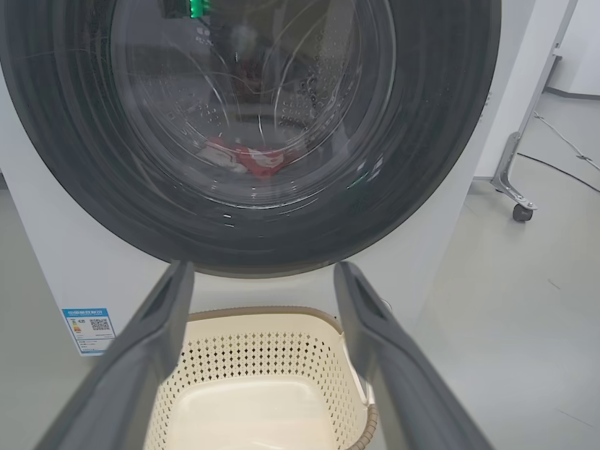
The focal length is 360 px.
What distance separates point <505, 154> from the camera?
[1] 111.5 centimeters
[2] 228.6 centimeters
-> [1]
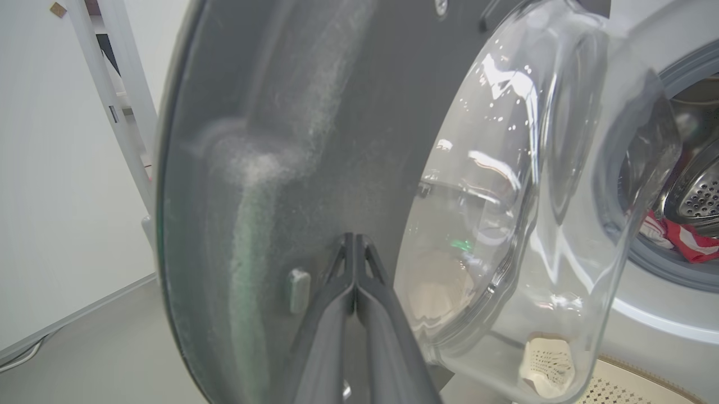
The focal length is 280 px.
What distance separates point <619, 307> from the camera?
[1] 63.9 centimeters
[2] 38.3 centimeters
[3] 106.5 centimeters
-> [2]
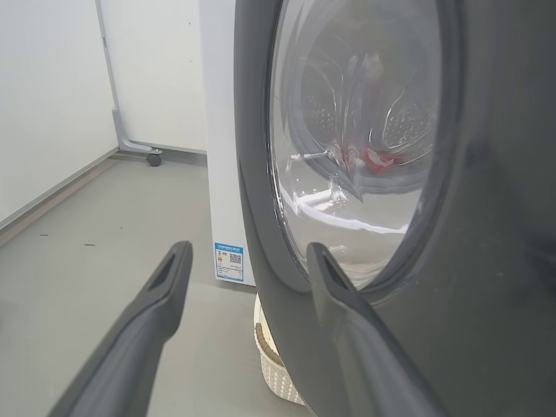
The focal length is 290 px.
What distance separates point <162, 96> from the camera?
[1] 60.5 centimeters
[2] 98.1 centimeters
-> [2]
